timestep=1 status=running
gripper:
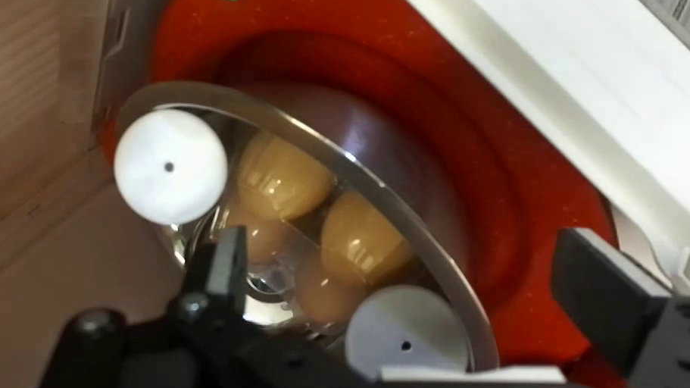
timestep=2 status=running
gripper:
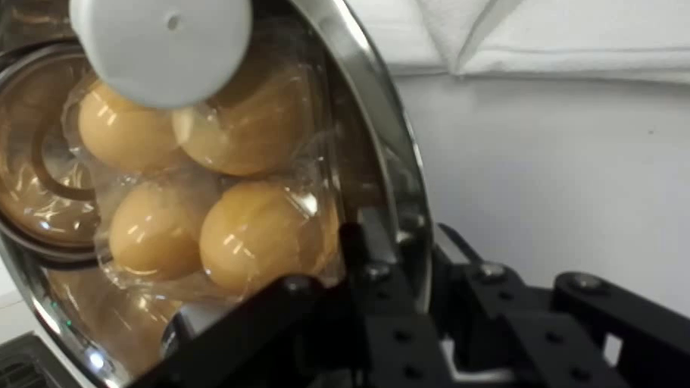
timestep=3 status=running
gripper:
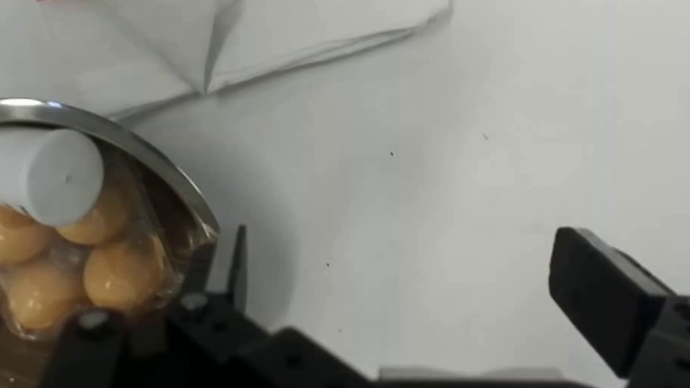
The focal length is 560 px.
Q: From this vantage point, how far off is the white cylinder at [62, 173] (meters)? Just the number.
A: 0.249
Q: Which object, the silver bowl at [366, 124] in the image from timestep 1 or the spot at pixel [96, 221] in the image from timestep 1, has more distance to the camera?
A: spot at pixel [96, 221] in the image from timestep 1
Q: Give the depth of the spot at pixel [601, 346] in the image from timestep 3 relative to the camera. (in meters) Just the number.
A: 0.144
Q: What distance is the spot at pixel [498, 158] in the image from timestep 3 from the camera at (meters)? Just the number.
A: 0.363
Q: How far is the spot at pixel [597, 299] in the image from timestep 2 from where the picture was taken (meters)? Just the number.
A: 0.122
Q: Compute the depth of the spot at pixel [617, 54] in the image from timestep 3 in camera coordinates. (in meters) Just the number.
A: 0.343
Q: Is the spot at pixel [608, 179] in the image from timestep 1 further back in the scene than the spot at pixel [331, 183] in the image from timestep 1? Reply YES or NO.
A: NO
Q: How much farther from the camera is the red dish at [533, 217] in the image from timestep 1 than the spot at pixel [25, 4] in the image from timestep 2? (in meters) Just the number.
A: 0.045
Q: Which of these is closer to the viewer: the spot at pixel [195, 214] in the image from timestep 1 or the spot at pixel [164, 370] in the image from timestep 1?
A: spot at pixel [164, 370] in the image from timestep 1
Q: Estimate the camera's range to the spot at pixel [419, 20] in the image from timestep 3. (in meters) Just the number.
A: 0.318
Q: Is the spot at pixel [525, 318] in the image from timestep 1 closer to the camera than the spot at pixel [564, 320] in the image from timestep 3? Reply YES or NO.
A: YES
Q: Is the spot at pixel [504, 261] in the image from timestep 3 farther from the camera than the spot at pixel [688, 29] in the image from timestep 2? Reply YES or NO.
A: YES
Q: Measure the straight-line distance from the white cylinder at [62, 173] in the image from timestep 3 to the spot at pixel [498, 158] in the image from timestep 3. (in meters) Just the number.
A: 0.256
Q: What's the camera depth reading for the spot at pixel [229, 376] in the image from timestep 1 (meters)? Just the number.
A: 0.096
